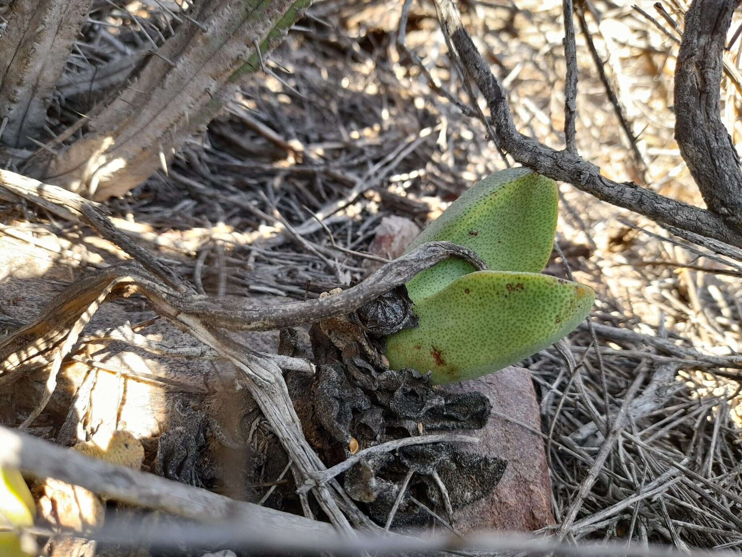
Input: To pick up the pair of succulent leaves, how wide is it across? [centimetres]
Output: Roughly 8 cm.
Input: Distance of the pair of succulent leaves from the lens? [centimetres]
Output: It's roughly 27 cm from the lens.
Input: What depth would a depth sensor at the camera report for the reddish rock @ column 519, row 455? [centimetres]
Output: I'd say 31 cm.
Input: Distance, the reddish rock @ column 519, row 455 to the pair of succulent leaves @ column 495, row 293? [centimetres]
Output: Just about 8 cm.
